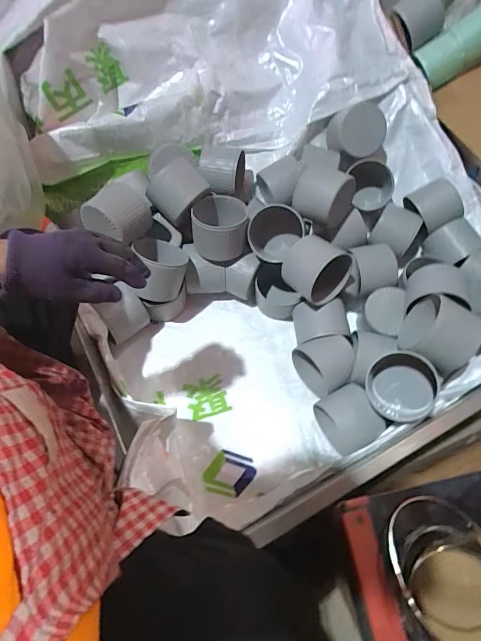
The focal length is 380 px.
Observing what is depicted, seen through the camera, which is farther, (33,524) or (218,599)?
(218,599)

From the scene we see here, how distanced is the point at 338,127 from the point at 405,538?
30.81 inches

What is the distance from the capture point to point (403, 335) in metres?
0.706

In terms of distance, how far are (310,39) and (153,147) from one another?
453 mm

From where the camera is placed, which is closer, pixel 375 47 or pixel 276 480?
pixel 276 480

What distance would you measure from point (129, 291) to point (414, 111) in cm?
74.9

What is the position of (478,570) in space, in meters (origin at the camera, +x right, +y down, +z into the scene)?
(0.240, 0.253, 0.382)

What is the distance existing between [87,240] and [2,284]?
88 millimetres

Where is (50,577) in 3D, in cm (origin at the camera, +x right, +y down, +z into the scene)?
(-11.0, 14.9, 21.9)

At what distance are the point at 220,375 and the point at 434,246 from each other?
534 mm

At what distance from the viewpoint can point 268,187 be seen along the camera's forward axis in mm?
827

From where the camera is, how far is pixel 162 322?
0.799m

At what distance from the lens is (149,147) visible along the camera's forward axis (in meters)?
0.794

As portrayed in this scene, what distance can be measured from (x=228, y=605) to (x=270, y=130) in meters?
0.886

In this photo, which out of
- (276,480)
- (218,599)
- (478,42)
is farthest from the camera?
(478,42)

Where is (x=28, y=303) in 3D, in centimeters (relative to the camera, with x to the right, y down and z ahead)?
(-28.2, -2.2, 50.5)

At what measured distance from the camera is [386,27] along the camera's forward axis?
86.6 cm

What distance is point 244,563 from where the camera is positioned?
0.345 meters

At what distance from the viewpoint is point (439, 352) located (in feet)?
1.981

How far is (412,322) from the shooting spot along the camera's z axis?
692 millimetres

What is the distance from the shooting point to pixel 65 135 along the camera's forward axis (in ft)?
2.421

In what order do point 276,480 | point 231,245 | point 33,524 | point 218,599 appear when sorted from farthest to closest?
1. point 231,245
2. point 276,480
3. point 218,599
4. point 33,524

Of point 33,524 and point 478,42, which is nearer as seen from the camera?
point 33,524
